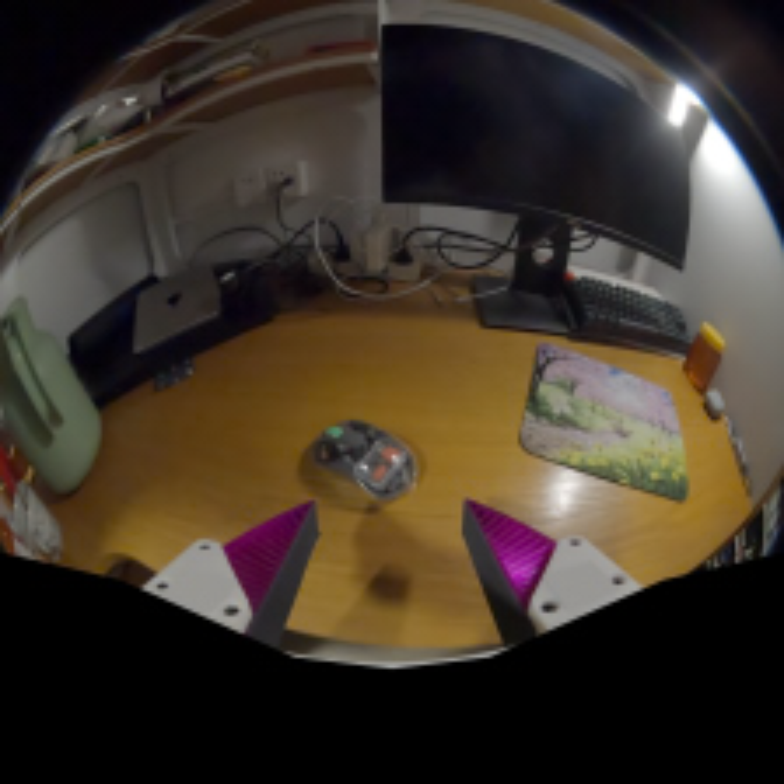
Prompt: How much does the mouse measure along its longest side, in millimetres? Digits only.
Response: 92

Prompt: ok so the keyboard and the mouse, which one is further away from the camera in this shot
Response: keyboard

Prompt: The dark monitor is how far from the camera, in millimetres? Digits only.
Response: 272

